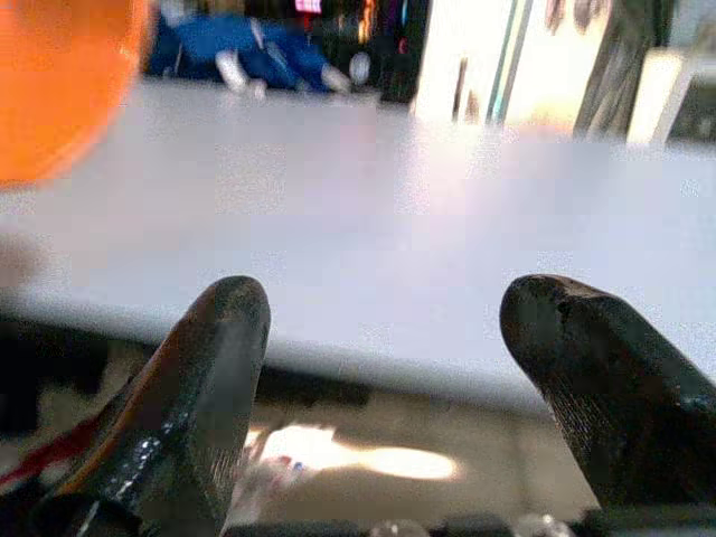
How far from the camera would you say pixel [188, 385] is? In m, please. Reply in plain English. The range from the camera to pixel [188, 385] is 0.063 meters.
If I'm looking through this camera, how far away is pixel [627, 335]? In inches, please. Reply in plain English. Looking through the camera, pixel [627, 335] is about 2.8 inches away.
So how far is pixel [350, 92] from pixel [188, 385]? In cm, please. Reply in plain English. As the crow flies, pixel [350, 92] to pixel [188, 385] is 99.9 centimeters.
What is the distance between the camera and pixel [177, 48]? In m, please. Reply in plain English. The estimated depth of pixel [177, 48] from the camera is 0.911 meters.
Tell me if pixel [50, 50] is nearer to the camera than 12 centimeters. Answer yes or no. no
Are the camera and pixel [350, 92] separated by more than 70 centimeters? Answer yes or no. yes
